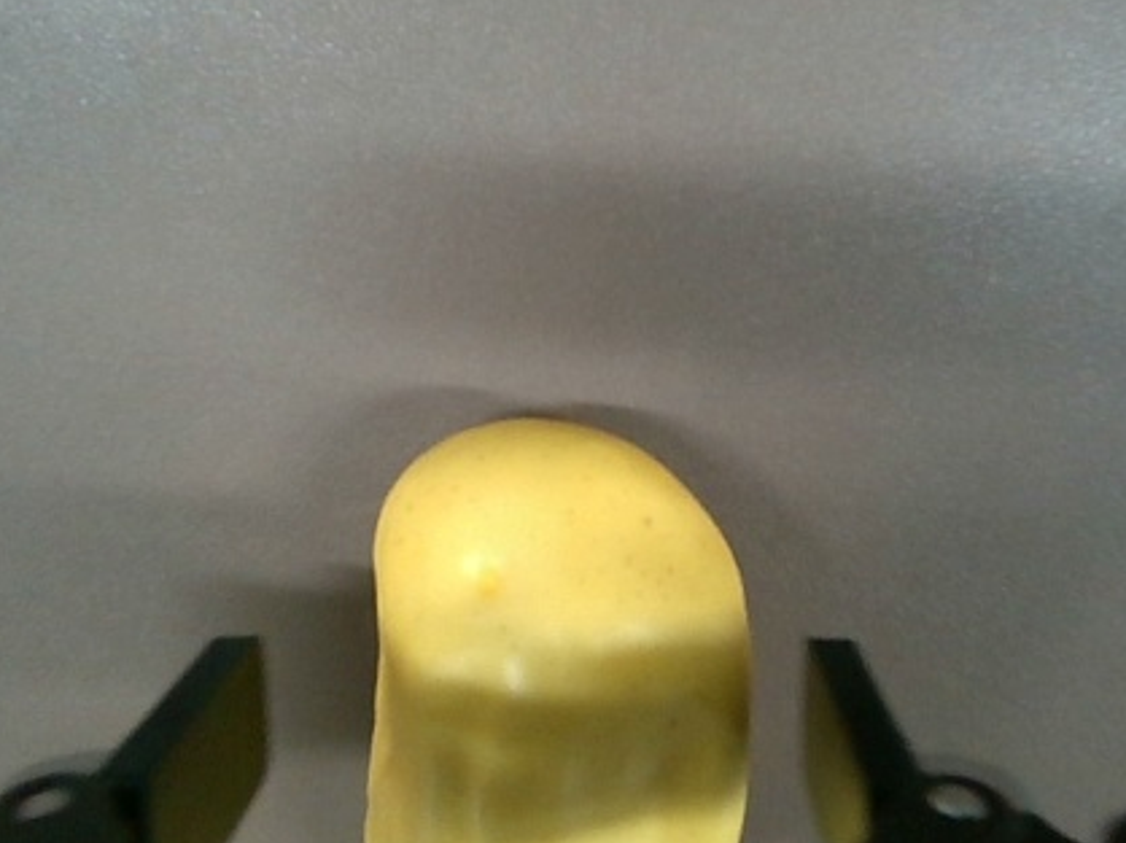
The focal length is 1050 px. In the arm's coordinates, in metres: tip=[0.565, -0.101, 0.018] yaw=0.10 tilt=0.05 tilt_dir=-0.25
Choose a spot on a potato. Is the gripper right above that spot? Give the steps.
Potato: at (558, 704)
Going straight down, the gripper lands at: (535, 718)
Offset right in the image: about 0.004 m
Offset up in the image: about 0.020 m
Image right, in the arm's axes = (cos(yaw), sin(yaw)) = (cos(0.10), sin(0.10)) = (0.995, 0.100)
Image up, in the arm's axes = (-sin(yaw), cos(yaw)) = (-0.100, 0.995)
Move = offset right * image right + offset up * image up = 0.004 * (0.995, 0.100) + 0.020 * (-0.100, 0.995) = (0.002, 0.020) m
New position = tip + move = (0.565, -0.101) + (0.002, 0.020) = (0.567, -0.081) m
Distance to move = sqrt(0.002^2 + 0.020^2) = 0.02010 m
Lined up (within 0.02 m)? 0.02010 >= 0.02, so no
